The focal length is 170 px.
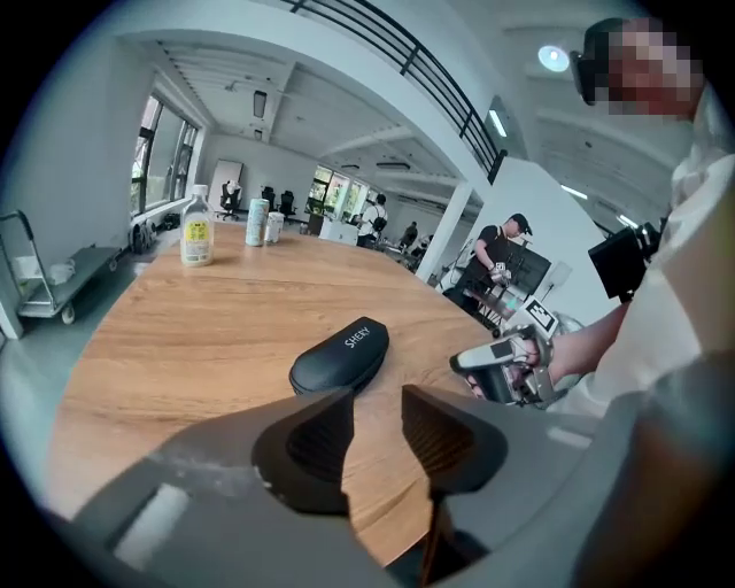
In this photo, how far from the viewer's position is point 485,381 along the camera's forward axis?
0.20 meters

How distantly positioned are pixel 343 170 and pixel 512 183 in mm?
4578

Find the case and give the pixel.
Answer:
[341,356]

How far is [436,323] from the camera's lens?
488 mm

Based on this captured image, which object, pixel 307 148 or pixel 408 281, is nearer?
pixel 408 281

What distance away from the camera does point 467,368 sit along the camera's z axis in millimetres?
198

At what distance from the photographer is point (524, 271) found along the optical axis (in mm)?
2435

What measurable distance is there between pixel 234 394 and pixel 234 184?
5390mm

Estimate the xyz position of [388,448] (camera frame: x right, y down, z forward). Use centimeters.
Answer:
(1.7, 16.7, 15.7)

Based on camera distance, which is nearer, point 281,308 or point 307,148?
point 281,308

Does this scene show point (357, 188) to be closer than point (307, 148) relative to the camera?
No

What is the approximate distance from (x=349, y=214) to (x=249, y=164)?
3.37 metres

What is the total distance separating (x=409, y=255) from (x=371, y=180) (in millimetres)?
3329

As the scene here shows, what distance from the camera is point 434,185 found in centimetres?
367.5

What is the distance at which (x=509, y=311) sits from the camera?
4.507 ft

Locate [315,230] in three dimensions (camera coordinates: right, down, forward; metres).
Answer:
(-1.479, -1.720, 4.126)

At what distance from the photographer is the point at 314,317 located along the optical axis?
0.31 metres

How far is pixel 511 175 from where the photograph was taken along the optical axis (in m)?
2.54
